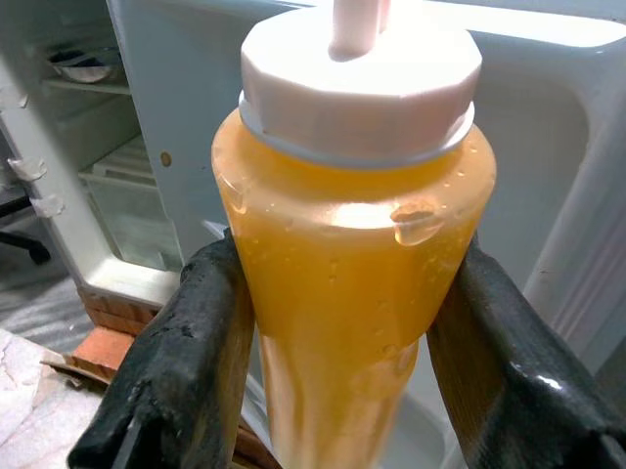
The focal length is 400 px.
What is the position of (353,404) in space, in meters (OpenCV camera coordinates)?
(0.011, 0.041, 0.092)

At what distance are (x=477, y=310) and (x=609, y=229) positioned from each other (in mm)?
98

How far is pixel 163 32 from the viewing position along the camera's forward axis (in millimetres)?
322

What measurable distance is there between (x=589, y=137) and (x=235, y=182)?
0.376ft

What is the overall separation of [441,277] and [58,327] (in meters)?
1.221

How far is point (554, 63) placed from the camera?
0.375 feet

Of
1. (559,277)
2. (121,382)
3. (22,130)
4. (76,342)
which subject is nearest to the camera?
(121,382)

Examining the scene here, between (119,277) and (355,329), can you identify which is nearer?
(355,329)

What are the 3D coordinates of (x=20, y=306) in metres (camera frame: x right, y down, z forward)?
(-0.805, 0.219, 1.106)

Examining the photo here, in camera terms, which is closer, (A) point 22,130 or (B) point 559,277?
(B) point 559,277

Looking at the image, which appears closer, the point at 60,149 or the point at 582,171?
the point at 582,171

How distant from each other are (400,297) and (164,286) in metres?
0.841

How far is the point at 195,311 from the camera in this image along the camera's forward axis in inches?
2.47

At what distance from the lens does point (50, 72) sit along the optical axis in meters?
0.669

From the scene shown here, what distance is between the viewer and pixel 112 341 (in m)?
0.930

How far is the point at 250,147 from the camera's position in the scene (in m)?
0.065

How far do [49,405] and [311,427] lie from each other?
103.0 centimetres

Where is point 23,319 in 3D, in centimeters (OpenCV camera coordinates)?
(-76.7, 24.9, 106.8)

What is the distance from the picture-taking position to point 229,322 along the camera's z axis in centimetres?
6.6

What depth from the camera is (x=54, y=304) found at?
1.109 meters

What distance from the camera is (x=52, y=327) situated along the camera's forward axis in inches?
41.15

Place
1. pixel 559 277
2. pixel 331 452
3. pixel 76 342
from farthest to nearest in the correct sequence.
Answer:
pixel 76 342, pixel 559 277, pixel 331 452

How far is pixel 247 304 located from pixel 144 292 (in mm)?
827
